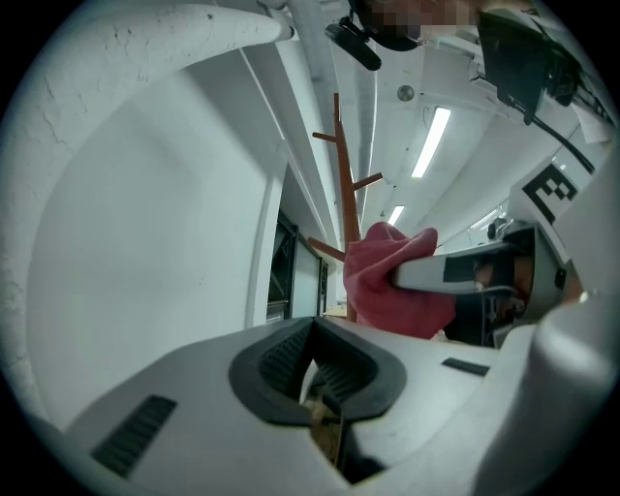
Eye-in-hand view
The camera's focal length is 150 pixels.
Q1. Say whether the spot at pixel <257, 300> sits closer to the lens than the spot at pixel <185, 192> does.
A) No
B) Yes
A1. A) No

Q2. How far from the camera would you say the spot at pixel <387, 253> is?
A) 0.142 meters
B) 0.486 meters
C) 0.263 meters
A2. A) 0.142 meters

Q3. Estimate how far from the lens the spot at pixel <330, 300> is.
A) 1.700 meters
B) 3.465 meters
C) 0.834 meters
D) 7.065 meters
A3. B) 3.465 meters

Q4. Find the distance between the spot at pixel <388, 214> and the camera.
A) 0.377 meters
B) 0.802 meters
C) 3.625 meters
D) 1.705 meters
A4. C) 3.625 meters

Q5. Next: the spot at pixel <206, 193> or the spot at pixel <291, 259>, which is closer to the camera?
A) the spot at pixel <206, 193>
B) the spot at pixel <291, 259>
A5. A) the spot at pixel <206, 193>

Q6. What is the distance between the spot at pixel <387, 253> and the spot at pixel <388, 214>, measured point to point?
A) 6.255 meters
B) 2.722 meters
C) 4.127 meters
A6. C) 4.127 meters

